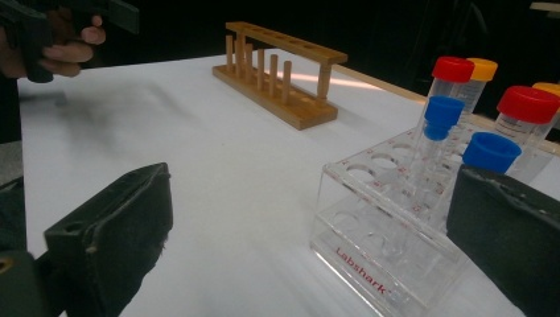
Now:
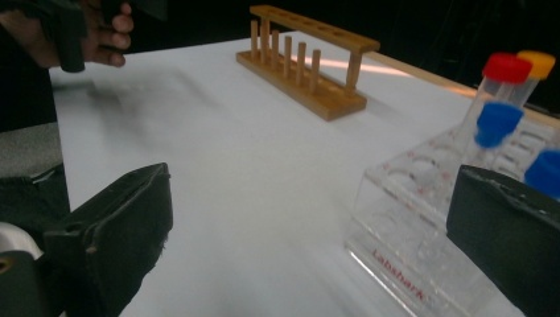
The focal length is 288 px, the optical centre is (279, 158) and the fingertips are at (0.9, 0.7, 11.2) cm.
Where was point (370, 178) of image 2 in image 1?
[329, 174]
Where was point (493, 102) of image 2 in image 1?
[438, 96]
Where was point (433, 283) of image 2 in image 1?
[393, 276]
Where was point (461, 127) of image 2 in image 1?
[417, 127]
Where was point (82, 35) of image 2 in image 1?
[48, 44]
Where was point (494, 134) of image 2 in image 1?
[440, 126]
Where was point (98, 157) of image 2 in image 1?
[62, 166]
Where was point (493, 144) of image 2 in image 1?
[440, 137]
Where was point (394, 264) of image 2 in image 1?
[356, 261]
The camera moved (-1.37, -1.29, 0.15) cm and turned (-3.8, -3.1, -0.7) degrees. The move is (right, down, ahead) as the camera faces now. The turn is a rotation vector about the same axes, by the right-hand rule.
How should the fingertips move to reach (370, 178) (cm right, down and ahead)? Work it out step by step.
In image 1: (329, 174)
Lens distortion: small
Corrected for the turn = (329, 174) rotated by (3.8, 3.1, 0.7) degrees = (345, 156)
Disparity in x = 345 - 370 = -25 px
Pixels from centre = 345 - 279 = 66 px
Depth = (focal length * move right - pixels from centre * move ahead) / disparity = (288 * (-1.37) - 66 * 0.15) / (-25) = (-394.56 - 9.9) / (-25) = -404.46 / (-25) = 16.2 cm
Right of the camera = (x - centre x) * depth / focal length = (370 - 279) * 16.2 / 288 = 5.1 cm
Down from the camera = (y - centre y) * depth / focal length = (178 - 158) * 16.2 / 288 = 1.1 cm
From the fingertips = (right, down, depth) - fingertips = (5.1, 1.1, 16.2) - (0.9, 0.7, 11.2) = (4.2, 0.4, 5.0) cm
Between the fingers? no
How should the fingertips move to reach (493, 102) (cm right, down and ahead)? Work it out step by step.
In image 1: (438, 96)
Lens distortion: small
Corrected for the turn = (438, 96) rotated by (3.8, 3.1, 0.7) degrees = (463, 75)
Disparity in x = 463 - 493 = -30 px
Pixels from centre = 463 - 279 = 184 px
Depth = (focal length * move right - pixels from centre * move ahead) / disparity = (288 * (-1.37) - 184 * 0.15) / (-30) = (-394.56 - 27.6) / (-30) = -422.16 / (-30) = 14.1 cm
Right of the camera = (x - centre x) * depth / focal length = (493 - 279) * 14.1 / 288 = 10.5 cm
Down from the camera = (y - centre y) * depth / focal length = (102 - 158) * 14.1 / 288 = -2.7 cm
From the fingertips = (right, down, depth) - fingertips = (10.5, -2.7, 14.1) - (0.9, 0.7, 11.2) = (9.6, -3.4, 2.9) cm
Between the fingers? no
